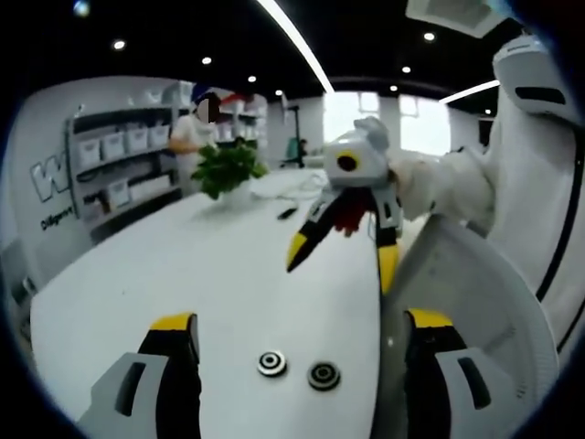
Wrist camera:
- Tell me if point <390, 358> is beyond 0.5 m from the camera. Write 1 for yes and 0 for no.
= 0
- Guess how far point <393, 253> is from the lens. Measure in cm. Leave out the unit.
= 18.0
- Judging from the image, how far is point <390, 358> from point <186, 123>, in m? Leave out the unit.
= 1.855
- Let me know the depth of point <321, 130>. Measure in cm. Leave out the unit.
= 493.5
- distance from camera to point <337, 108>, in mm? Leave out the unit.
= 4613
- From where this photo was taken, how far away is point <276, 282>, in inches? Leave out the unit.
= 16.2
